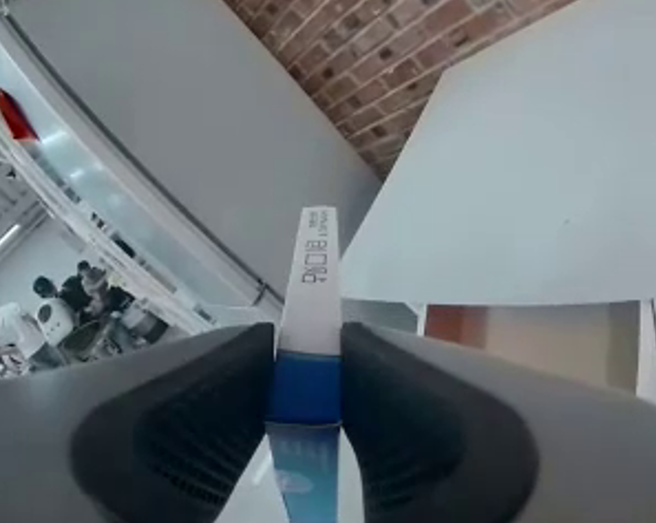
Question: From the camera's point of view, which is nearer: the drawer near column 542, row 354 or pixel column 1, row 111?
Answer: drawer near column 542, row 354

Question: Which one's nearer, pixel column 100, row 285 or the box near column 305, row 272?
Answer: box near column 305, row 272

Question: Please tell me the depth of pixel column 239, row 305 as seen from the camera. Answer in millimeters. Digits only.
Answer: 767

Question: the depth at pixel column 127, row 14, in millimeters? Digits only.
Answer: 532

